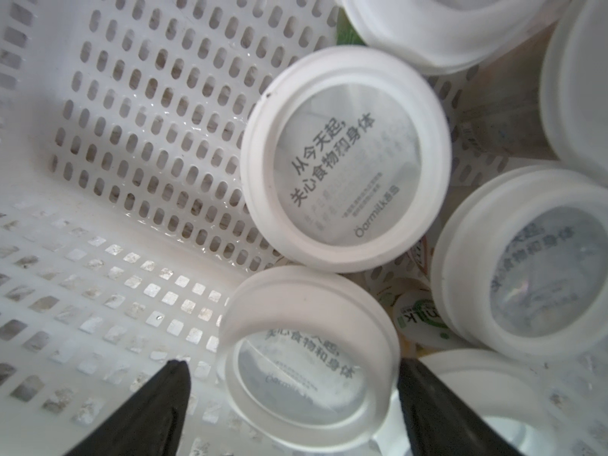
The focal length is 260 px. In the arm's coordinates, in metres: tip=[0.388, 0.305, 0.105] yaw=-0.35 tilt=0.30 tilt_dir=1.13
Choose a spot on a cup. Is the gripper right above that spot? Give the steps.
Cup: pixel (306, 394)
Where the gripper would land: (296, 371)
Error right in the picture ~ 0.004 m
Error up in the picture ~ -0.011 m
Picture right, in the arm's axes = (cos(yaw), sin(yaw)) = (cos(-0.35), sin(-0.35)) = (0.939, -0.343)
Picture up, in the arm's axes = (-sin(yaw), cos(yaw)) = (0.343, 0.939)
Move = error right * picture right + error up * picture up = 0.004 * (0.939, -0.343) + (-0.011) * (0.343, 0.939) = (0.000, -0.012) m
Target = tip + move = (0.388, 0.305) + (0.000, -0.012) = (0.388, 0.293) m
Length of the move = sqrt(0.000**2 + (-0.012)**2) = 0.012 m
Lined up (within 0.02 m)? 0.012 < 0.02, so yes
